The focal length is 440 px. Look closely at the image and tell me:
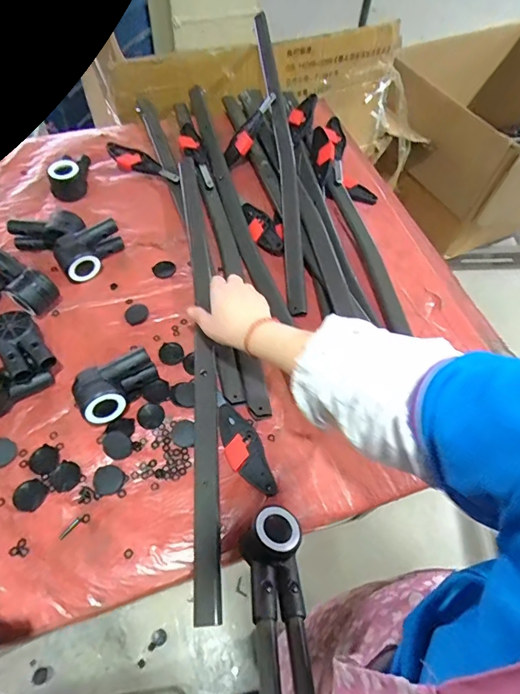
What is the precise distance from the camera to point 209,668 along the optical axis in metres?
1.105

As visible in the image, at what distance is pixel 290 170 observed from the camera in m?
0.749

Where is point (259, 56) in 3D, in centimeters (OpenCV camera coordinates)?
(-0.2, -59.7, 90.5)

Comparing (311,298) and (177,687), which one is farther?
(177,687)

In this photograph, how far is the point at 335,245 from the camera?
0.684 meters

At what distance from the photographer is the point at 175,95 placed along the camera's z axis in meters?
0.919

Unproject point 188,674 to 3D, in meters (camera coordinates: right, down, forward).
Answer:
(-0.175, 0.803, 1.077)

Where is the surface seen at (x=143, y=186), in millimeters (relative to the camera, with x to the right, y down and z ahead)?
(-211, -292, 799)

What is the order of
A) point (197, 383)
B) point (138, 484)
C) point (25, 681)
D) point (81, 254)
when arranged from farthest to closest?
point (25, 681)
point (81, 254)
point (197, 383)
point (138, 484)

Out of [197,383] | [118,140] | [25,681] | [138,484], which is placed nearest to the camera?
[138,484]

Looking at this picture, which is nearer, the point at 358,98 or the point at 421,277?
the point at 421,277

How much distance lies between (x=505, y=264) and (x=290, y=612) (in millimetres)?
1837

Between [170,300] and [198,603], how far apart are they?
406 mm

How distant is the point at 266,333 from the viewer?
48.8 cm

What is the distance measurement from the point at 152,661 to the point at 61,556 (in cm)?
83.1

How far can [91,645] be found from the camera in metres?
1.120

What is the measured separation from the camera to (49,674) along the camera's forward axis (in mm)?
1073

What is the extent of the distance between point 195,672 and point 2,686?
1.483 ft

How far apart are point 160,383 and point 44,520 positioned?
0.203 metres

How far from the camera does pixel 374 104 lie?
44.95 inches

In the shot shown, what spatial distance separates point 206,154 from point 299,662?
31.32 inches

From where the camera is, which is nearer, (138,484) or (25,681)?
(138,484)

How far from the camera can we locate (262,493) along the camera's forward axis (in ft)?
1.685
